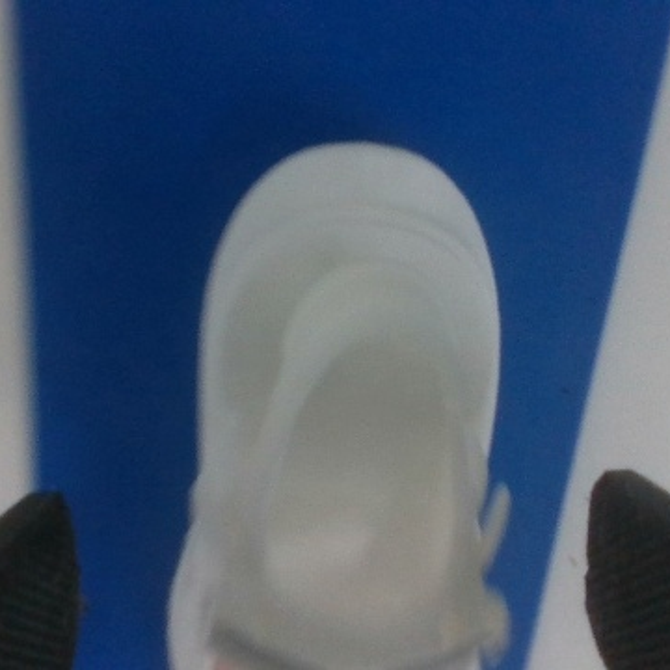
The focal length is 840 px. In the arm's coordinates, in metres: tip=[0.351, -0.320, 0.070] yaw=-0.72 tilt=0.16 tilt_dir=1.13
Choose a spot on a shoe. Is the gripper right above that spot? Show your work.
Shoe: at (347, 428)
Where the gripper would land: (345, 463)
Gap right in the picture ≈ 0.001 m
Gap up in the picture ≈ 0.006 m
Picture right, in the arm's axes = (cos(yaw), sin(yaw)) = (cos(-0.72), sin(-0.72)) = (0.752, -0.659)
Picture up, in the arm's axes = (-sin(yaw), cos(yaw)) = (0.659, 0.752)
Move = gap right × picture right + gap up × picture up = 0.001 × (0.752, -0.659) + 0.006 × (0.659, 0.752) = (0.005, 0.004) m
New position = tip + move = (0.351, -0.320) + (0.005, 0.004) = (0.356, -0.316) m
Length of the move = √(0.005² + 0.004²) = 0.006 m
Lined up (within 0.02 m)? 0.006 < 0.02, so yes
